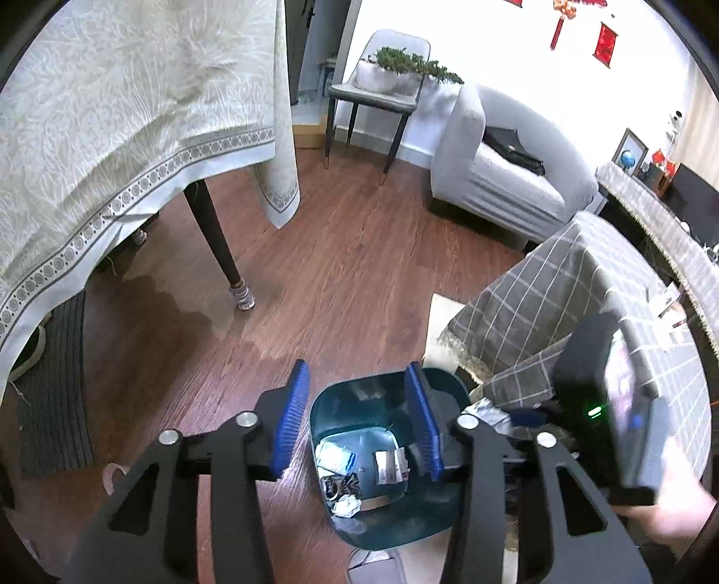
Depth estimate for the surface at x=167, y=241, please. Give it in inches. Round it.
31 in
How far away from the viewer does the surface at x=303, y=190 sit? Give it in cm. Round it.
112 cm
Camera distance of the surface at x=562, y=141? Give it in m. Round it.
0.94 m
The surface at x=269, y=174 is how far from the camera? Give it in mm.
408 mm
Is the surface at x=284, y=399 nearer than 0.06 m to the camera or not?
no
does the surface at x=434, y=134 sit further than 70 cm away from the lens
yes
